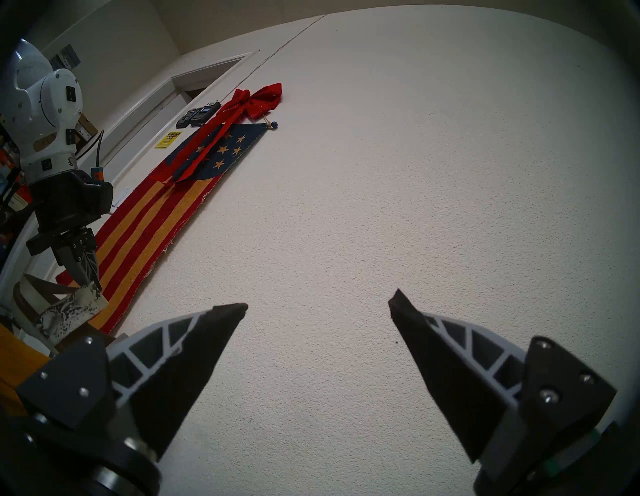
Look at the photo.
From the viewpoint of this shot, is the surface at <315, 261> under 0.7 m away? Yes
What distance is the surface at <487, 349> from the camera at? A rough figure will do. About 0.07 m from the camera.
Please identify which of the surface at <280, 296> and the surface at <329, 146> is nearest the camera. Pretty sure it's the surface at <280, 296>.
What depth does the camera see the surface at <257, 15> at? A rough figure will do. Around 1.63 m.
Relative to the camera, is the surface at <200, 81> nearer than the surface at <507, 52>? No
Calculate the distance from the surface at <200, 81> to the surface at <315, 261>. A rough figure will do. It's about 1.85 m.
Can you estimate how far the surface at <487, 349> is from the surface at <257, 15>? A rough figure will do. Somewhere around 2.46 m.
